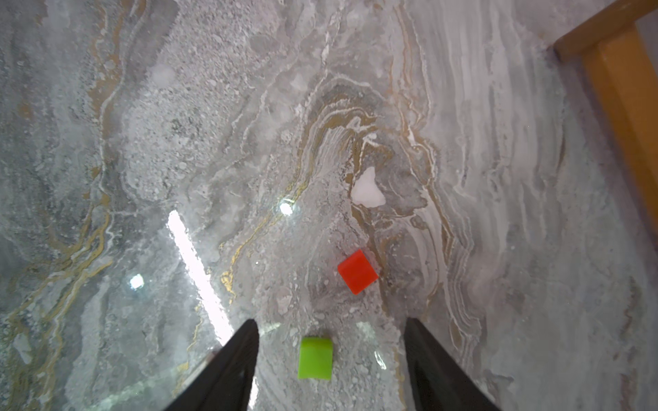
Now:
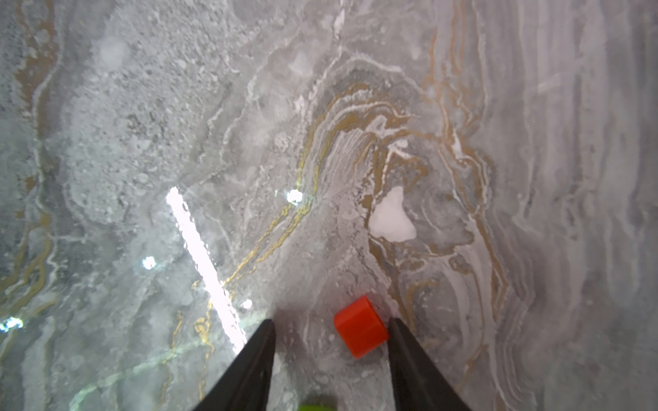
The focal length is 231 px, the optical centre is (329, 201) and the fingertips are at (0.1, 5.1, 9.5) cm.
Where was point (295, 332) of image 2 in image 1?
[298, 279]
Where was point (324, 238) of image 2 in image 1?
[318, 206]
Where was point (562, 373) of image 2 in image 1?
[498, 302]
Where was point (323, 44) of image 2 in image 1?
[314, 68]
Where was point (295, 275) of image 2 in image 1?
[298, 235]
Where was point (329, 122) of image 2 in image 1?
[320, 122]
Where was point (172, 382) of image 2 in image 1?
[202, 324]
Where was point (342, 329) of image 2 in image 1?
[343, 272]
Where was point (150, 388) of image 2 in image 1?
[185, 330]
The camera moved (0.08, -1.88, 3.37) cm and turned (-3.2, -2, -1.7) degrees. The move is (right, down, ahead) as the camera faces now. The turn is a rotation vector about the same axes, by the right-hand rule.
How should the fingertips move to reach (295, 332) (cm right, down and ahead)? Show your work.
In image 1: (298, 279)
Lens distortion: small
Corrected for the turn = (298, 279) rotated by (3.2, 2, 1.7) degrees = (305, 264)
Shift in y = 264 - 332 = -68 px
Pixels from centre = 264 - 201 = 63 px
Depth = (focal length * move down - pixels from centre * move ahead) / shift = (231 * (-1.88) - 63 * 3.37) / (-68) = (-434.28 - 212.31) / (-68) = -646.59 / (-68) = 9.5 cm
Right of the camera: about -1.4 cm
Down from the camera: about 5.0 cm
From the fingertips = (right, down, depth) - fingertips = (-1.4, 5.0, 9.5) - (0.1, 5.1, 9.5) = (-1.5, -0.1, 0.0) cm
Between the fingers? yes
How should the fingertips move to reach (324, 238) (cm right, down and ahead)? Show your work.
In image 1: (318, 206)
Lens distortion: small
Corrected for the turn = (318, 206) rotated by (3.2, 2, 1.7) degrees = (326, 193)
Shift in y = 193 - 238 = -45 px
Pixels from centre = 193 - 201 = -8 px
Depth = (focal length * move down - pixels from centre * move ahead) / shift = (231 * (-1.88) - (-8) * 3.37) / (-45) = (-434.28 - (-26.96)) / (-45) = -407.32 / (-45) = 9.1 cm
Right of the camera = (x - centre x) * depth / focal length = (324 - 329) * 9.1 / 231 = -0.2 cm
Down from the camera = (y - centre y) * depth / focal length = (238 - 201) * 9.1 / 231 = 1.5 cm
From the fingertips = (right, down, depth) - fingertips = (-0.2, 1.5, 9.1) - (0.1, 5.1, 9.5) = (-0.3, -3.6, -0.4) cm
Between the fingers? no
